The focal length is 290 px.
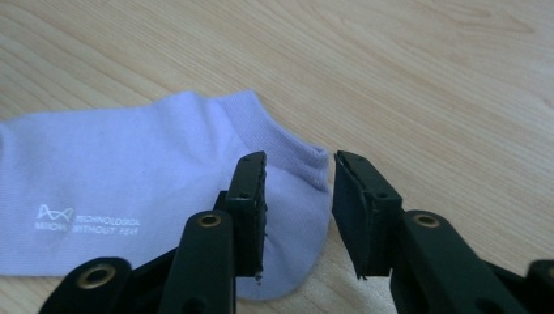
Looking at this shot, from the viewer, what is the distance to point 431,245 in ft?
0.20

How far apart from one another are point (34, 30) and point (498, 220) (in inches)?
11.04

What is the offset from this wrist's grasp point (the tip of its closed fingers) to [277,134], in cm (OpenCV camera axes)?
(-0.8, -1.6, 0.6)

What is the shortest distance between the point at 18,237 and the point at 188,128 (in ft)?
0.24

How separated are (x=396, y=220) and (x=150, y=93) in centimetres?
14.0

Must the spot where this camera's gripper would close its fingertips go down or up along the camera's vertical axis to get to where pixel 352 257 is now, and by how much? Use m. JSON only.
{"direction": "down", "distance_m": 0.023}

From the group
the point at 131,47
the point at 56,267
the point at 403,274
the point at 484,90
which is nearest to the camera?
the point at 403,274

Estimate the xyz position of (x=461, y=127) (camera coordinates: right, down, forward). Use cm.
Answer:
(9.1, -1.4, 13.8)

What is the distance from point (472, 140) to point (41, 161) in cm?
20.5

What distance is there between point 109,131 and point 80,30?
3.55 inches

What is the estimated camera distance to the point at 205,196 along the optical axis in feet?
0.34

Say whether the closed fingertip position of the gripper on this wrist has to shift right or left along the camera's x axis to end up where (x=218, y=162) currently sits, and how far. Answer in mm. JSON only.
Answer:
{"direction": "left", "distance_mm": 32}

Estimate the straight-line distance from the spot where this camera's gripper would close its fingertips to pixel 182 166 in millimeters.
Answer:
47

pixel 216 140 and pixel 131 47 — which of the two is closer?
pixel 216 140

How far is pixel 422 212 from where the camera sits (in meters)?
0.07

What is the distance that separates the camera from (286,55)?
0.540 ft

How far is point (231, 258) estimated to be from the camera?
2.27 inches

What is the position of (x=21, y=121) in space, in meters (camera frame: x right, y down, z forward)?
(-0.130, -0.018, 0.144)

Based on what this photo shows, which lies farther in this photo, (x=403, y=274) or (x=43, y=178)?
(x=43, y=178)

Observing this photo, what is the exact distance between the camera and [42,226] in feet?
0.32

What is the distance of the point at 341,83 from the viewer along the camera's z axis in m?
0.15

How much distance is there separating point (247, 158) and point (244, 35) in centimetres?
10.9

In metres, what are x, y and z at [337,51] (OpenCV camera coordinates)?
(0.036, -0.061, 0.165)

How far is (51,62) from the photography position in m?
0.17

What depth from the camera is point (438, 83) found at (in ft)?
0.50

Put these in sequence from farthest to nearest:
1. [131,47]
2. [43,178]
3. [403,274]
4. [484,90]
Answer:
[131,47]
[484,90]
[43,178]
[403,274]

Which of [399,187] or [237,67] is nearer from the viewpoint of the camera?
[399,187]
